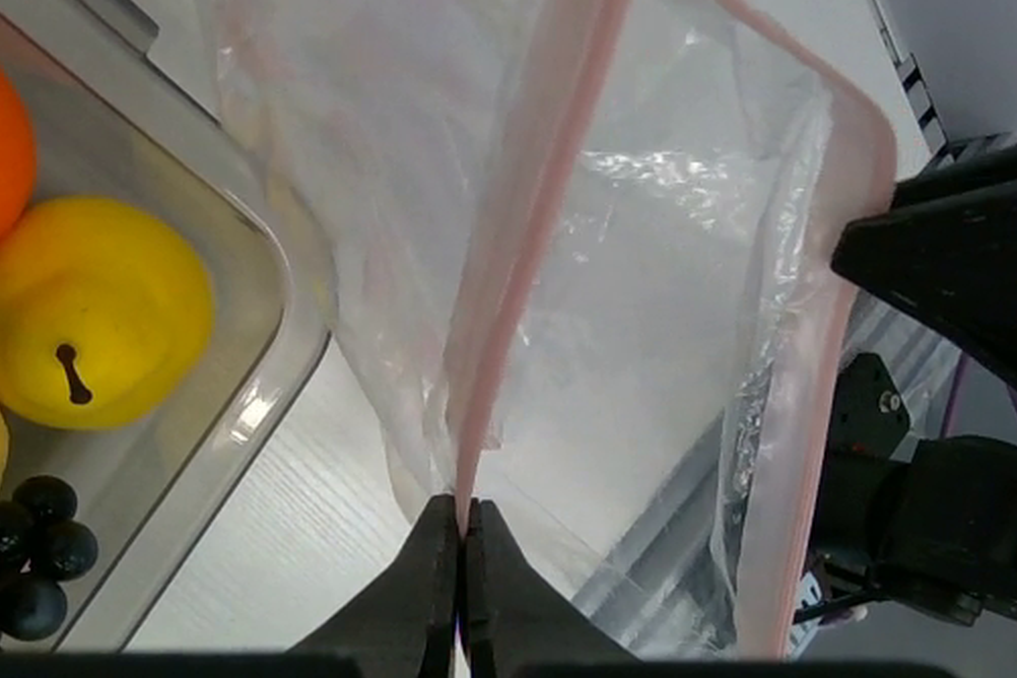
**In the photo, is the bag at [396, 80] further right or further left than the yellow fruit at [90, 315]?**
right

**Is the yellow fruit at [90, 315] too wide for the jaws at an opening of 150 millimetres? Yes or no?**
no

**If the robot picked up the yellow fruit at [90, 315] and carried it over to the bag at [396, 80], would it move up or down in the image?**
up

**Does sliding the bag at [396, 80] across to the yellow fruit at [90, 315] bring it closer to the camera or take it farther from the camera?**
closer

